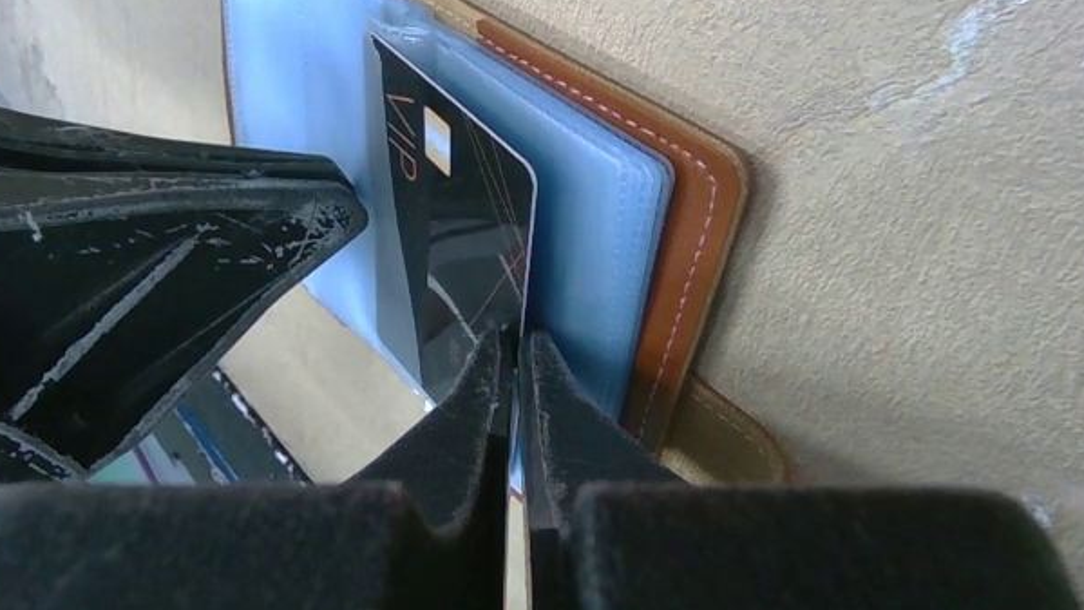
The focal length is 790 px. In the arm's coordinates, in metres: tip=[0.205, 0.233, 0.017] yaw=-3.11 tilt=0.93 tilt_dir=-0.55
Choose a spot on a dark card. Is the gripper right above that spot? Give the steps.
Dark card: pixel (460, 187)
Spot straight below the gripper: (557, 324)
Offset right in the image ≈ -0.015 m
Offset up in the image ≈ 0.027 m
Image right, in the arm's axes = (cos(yaw), sin(yaw)) = (cos(-3.11), sin(-3.11)) = (-1.000, -0.032)
Image up, in the arm's axes = (-sin(yaw), cos(yaw)) = (0.032, -1.000)
Move = offset right × image right + offset up × image up = -0.015 × (-1.000, -0.032) + 0.027 × (0.032, -1.000) = (0.016, -0.027) m
New position = tip + move = (0.205, 0.233) + (0.016, -0.027) = (0.221, 0.206) m
Length of the move = √(0.016² + (-0.027)²) = 0.031 m
Lined up (within 0.02 m)? 0.031 ≥ 0.02, so no
